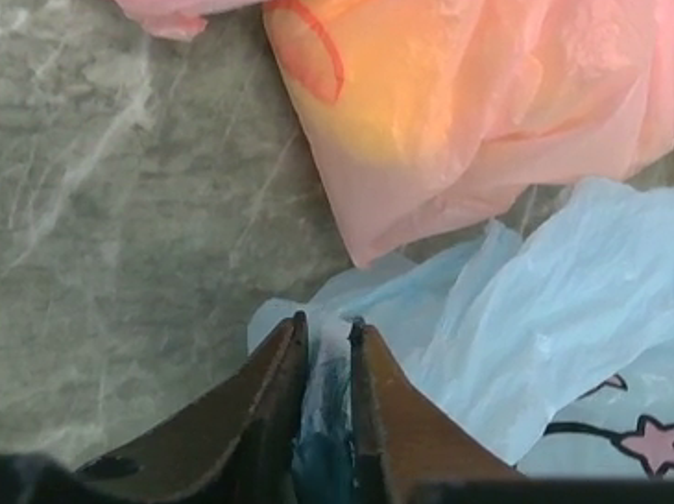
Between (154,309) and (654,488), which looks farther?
(154,309)

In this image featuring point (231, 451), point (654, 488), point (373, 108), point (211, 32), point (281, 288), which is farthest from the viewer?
point (281, 288)

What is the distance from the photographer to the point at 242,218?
0.317 meters

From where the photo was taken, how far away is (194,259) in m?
0.308

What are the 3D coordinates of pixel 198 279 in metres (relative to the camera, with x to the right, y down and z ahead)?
(-0.059, 0.012, 0.310)

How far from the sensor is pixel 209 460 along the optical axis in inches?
3.10

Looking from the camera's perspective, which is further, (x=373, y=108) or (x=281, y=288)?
(x=281, y=288)

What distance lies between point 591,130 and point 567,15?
0.141 feet

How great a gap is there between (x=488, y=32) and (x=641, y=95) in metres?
0.068

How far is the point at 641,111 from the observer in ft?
0.887

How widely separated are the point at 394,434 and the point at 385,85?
183mm

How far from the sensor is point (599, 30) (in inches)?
9.84

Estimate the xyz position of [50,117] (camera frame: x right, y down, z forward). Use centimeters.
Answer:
(-10.5, -4.9, 26.7)

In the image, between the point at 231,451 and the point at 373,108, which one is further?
the point at 373,108

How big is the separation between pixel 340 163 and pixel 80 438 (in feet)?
0.498

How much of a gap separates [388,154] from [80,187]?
0.118 metres

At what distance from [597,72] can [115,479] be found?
23.1 cm

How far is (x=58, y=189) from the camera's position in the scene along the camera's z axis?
272 mm

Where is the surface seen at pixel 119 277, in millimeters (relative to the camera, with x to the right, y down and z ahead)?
(-87, 10, 291)

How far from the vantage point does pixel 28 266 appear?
0.888ft

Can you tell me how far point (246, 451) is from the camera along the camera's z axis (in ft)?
0.294

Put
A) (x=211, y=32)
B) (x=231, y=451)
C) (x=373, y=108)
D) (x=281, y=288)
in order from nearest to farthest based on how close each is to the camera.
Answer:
(x=231, y=451), (x=373, y=108), (x=211, y=32), (x=281, y=288)

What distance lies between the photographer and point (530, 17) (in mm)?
243
